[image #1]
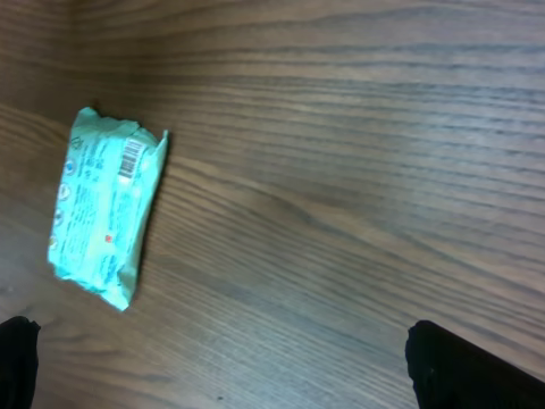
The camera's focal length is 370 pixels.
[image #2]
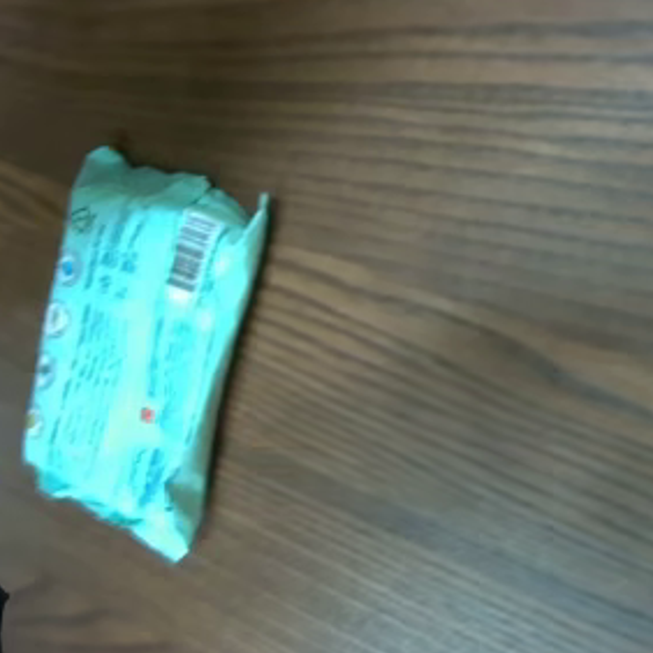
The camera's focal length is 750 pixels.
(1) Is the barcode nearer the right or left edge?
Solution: Left
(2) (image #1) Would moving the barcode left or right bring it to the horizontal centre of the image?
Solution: Right
